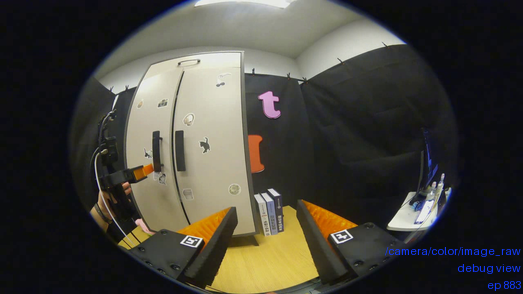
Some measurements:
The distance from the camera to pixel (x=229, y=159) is 16.9 in.
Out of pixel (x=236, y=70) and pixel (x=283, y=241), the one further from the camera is pixel (x=283, y=241).
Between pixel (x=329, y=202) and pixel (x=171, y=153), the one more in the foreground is pixel (x=171, y=153).
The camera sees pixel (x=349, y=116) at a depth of 31.7 in.
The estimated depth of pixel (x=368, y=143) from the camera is 27.9 in.
